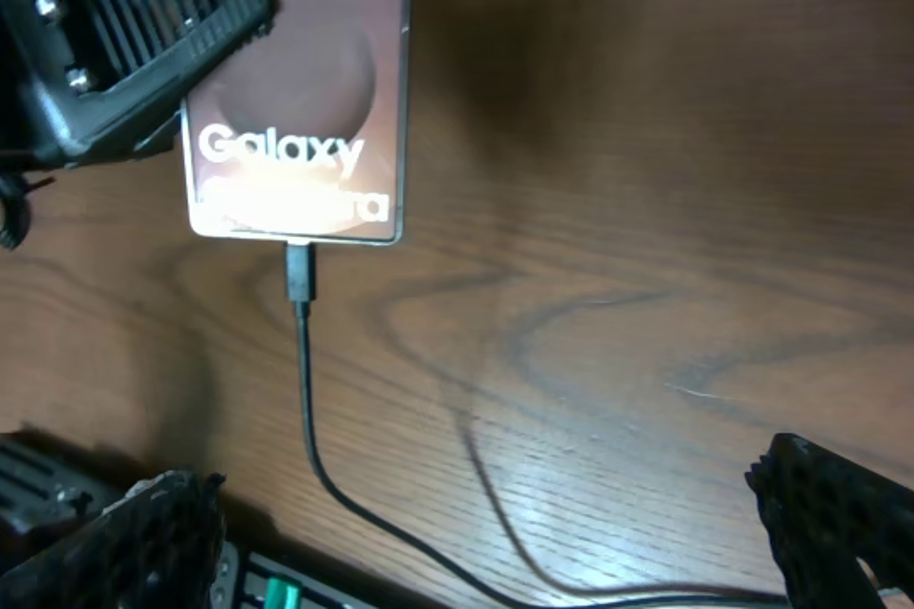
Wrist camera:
Input: Hey, is the hand aimed at the phone to within about 2 in? Answer yes or no.
Output: no
